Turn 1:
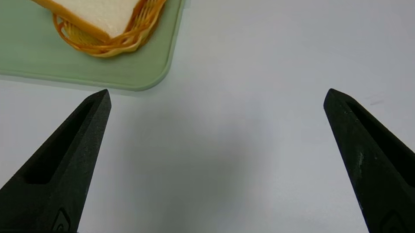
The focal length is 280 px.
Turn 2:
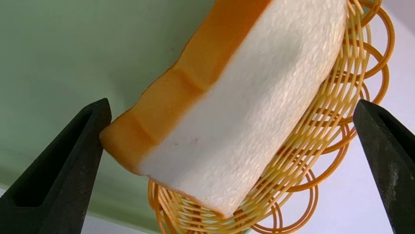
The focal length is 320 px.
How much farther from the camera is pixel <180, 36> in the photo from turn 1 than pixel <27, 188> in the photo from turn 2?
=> 0.220m
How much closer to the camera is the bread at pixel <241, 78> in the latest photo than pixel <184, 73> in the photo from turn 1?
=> 0.147m
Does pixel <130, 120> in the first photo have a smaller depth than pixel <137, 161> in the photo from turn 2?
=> No
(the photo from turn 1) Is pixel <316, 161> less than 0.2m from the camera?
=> No
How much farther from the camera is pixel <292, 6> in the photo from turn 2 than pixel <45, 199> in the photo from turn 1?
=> 0.075m
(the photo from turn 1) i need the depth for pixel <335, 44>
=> About 0.283m
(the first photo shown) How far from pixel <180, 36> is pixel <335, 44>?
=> About 0.158m
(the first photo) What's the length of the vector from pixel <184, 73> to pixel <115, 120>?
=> About 0.082m
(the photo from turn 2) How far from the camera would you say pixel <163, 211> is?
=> About 0.167m
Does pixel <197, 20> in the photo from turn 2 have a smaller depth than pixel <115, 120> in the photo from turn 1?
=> Yes
